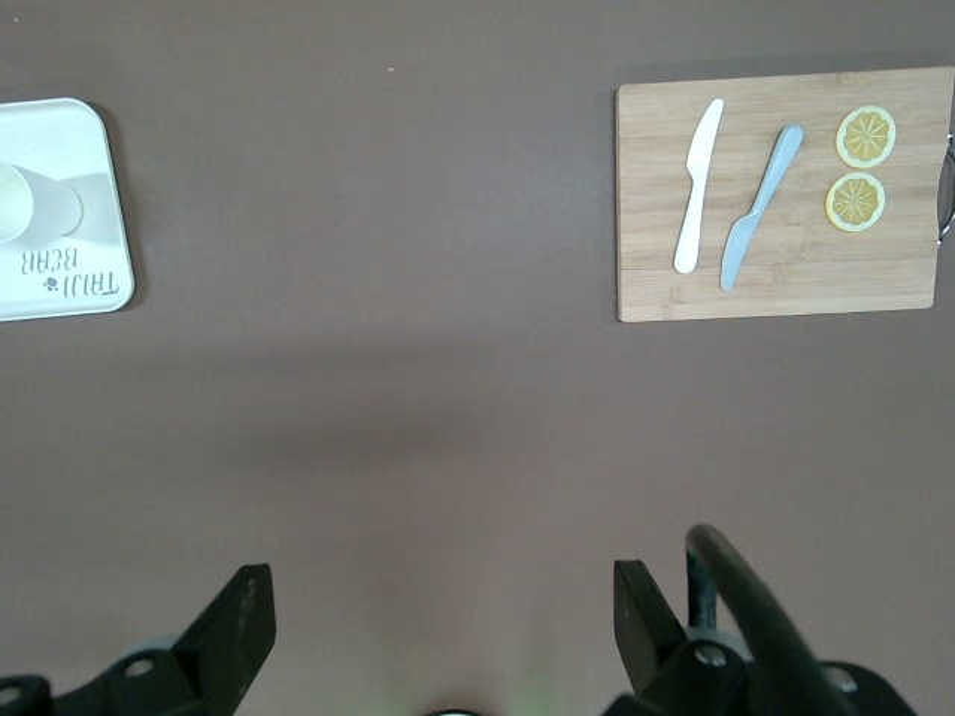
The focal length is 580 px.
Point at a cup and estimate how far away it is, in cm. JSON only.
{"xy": [41, 208], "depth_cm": 57.5}
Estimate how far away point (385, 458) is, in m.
0.656
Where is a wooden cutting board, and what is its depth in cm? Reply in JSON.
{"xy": [803, 267], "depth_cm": 60.1}
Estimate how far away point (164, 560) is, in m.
0.682
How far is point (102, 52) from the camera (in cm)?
59.0
